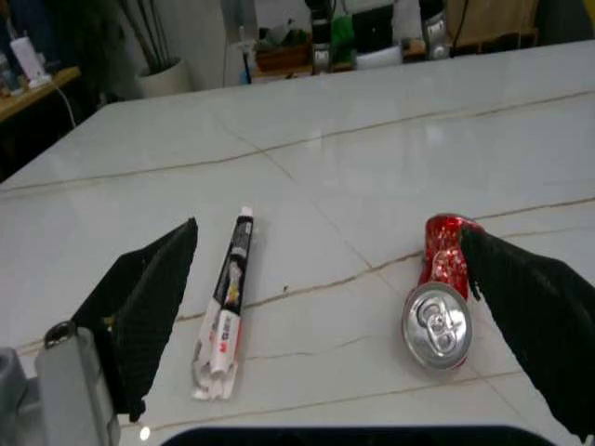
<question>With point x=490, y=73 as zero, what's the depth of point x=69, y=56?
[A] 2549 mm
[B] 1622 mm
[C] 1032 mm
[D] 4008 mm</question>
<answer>B</answer>
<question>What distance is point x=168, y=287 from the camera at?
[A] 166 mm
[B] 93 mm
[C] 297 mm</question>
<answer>B</answer>
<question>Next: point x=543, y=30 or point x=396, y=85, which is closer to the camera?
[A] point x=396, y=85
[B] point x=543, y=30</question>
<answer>A</answer>
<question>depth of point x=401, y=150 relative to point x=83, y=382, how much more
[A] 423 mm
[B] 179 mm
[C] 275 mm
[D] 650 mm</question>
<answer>A</answer>
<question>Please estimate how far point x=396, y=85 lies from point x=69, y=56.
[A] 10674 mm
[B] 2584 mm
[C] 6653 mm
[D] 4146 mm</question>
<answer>B</answer>
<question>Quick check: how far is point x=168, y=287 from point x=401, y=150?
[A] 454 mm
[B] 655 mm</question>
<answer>A</answer>
